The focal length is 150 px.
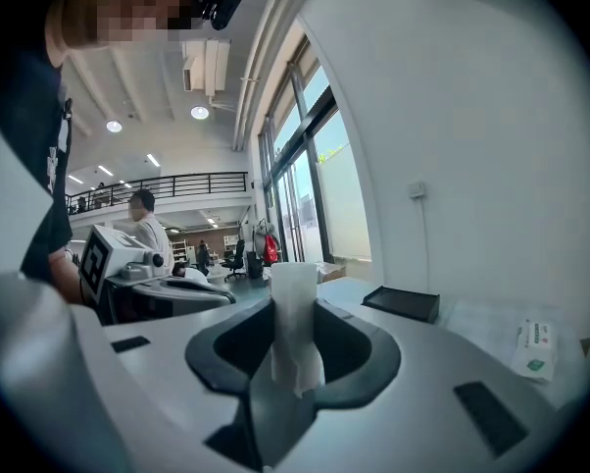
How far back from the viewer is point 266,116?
11.644ft

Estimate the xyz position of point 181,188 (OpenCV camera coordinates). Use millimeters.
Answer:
(-3769, -1540, 4063)

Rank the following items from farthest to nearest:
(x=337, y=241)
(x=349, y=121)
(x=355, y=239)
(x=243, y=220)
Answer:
(x=243, y=220), (x=337, y=241), (x=355, y=239), (x=349, y=121)

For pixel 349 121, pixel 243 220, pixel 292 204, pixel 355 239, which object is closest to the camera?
pixel 349 121

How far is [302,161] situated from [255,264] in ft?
9.522

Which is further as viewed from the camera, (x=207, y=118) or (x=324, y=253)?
(x=207, y=118)

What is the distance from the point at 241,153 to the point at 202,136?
163.8cm

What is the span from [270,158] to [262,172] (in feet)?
2.343

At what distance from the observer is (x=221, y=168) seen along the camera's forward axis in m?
4.541

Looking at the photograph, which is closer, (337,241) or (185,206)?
(337,241)

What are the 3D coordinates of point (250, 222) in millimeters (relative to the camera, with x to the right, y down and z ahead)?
(-1565, -492, 5035)

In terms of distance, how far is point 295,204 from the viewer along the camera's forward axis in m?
2.730

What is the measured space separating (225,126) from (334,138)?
5.287 meters

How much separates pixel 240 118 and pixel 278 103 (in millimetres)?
1345

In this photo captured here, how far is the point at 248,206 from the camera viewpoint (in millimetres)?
5134

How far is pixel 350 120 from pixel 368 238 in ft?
3.640

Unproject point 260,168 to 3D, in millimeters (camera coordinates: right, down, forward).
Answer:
(-1086, -2109, 4250)

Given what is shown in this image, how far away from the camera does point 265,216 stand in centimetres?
423.3

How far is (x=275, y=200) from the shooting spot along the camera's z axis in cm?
344.8

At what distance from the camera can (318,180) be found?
77.74 inches

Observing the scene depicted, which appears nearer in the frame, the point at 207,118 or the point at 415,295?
the point at 415,295

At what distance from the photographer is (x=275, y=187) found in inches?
135.44

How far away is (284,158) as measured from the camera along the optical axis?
2.664 m
